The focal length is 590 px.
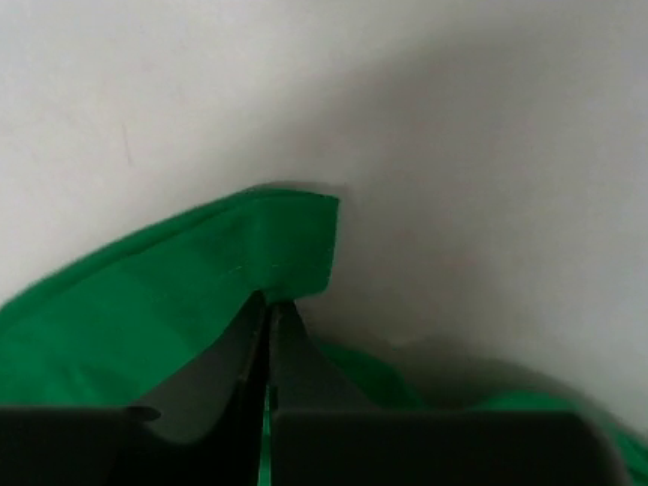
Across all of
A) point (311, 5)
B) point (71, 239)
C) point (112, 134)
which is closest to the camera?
point (311, 5)

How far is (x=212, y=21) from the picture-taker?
11.9 centimetres

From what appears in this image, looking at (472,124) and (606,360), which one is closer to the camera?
(472,124)

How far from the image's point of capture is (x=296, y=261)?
145mm

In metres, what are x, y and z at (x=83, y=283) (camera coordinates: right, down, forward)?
(-0.066, 0.011, 0.159)

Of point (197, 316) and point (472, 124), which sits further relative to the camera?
point (197, 316)

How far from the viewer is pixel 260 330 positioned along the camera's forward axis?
0.383ft

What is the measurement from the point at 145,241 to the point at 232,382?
0.07 meters

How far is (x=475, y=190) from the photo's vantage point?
0.441 feet

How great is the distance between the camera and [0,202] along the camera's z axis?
5.99 inches

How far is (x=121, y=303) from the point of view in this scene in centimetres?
15.9

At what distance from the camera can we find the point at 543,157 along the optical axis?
128mm

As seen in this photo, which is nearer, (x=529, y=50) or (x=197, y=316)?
(x=529, y=50)

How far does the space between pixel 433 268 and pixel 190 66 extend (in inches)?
2.96

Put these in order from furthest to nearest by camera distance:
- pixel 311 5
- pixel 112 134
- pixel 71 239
pixel 71 239 → pixel 112 134 → pixel 311 5

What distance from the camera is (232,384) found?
8.8 cm

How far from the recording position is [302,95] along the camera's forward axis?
126 mm

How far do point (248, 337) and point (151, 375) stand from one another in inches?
2.74

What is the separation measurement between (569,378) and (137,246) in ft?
0.40

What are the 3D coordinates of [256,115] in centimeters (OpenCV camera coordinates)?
(-1.5, -2.8, 12.9)

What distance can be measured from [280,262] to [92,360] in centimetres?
6.9

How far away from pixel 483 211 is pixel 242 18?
68 mm

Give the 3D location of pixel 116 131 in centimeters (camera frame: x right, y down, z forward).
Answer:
(-4.9, -2.6, 13.6)
